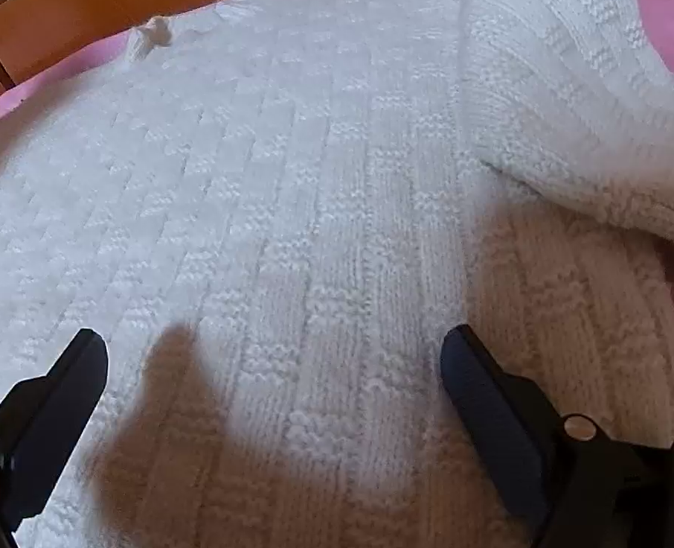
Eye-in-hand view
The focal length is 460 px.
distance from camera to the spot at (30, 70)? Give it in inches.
approx. 18.1in

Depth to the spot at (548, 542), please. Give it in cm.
approx. 5.6cm

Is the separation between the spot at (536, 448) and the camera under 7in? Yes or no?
yes

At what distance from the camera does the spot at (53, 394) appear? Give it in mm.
approx. 84mm

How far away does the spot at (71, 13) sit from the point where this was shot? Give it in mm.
approx. 407mm

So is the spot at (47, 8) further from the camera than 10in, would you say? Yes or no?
yes

